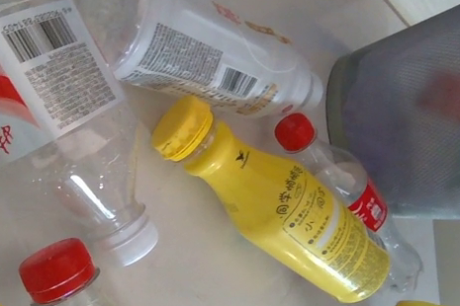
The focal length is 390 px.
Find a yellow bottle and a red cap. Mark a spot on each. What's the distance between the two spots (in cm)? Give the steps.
Yellow bottle: at (278, 205), depth ≈ 25.3 cm
Red cap: at (60, 267), depth ≈ 16.3 cm
Offset in the image plane ≈ 11.3 cm
Depth offset = 25.3 − 16.3 = 9.0 cm
Total distance = √(offset in the image plane² + depth offset²) = √(11.3² + 9.0²) = 14.4 cm
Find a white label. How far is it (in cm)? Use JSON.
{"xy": [24, 80], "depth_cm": 14.7}
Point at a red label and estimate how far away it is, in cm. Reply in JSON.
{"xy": [371, 208], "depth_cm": 33.9}
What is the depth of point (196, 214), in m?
0.279
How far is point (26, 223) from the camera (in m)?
0.197
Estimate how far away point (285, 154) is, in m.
0.357
